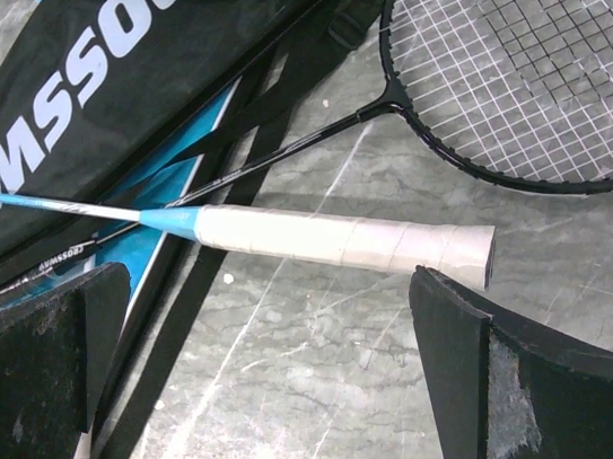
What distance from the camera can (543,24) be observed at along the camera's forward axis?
0.923 feet

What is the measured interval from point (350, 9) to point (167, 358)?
257mm

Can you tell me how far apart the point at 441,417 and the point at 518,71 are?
22.6 centimetres

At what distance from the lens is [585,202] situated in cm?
26.9

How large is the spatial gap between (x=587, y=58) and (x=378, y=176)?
0.131 m

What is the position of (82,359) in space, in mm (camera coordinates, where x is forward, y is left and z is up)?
(117, 54, -31)

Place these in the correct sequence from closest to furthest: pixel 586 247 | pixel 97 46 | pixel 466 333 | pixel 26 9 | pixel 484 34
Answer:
pixel 466 333 < pixel 586 247 < pixel 484 34 < pixel 97 46 < pixel 26 9

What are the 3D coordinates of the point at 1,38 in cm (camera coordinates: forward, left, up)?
(42.0, 27.4, 17.1)

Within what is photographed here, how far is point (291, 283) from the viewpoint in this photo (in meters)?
0.308

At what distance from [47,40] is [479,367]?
39.8 cm

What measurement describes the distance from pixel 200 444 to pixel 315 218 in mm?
165

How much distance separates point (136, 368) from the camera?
32.8 centimetres

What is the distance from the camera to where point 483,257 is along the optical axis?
0.226 metres

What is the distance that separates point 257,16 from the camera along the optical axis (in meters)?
0.315

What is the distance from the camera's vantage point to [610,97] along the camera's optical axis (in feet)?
0.867

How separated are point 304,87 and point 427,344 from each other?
0.741 feet

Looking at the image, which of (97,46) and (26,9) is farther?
(26,9)

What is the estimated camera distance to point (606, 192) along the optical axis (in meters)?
0.257

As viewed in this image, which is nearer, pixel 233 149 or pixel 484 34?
pixel 484 34

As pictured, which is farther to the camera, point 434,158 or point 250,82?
point 250,82

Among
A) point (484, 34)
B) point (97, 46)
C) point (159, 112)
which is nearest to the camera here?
point (484, 34)

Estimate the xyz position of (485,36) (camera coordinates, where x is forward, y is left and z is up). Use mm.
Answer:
(289, -106, 114)

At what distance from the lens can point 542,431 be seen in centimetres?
7.5
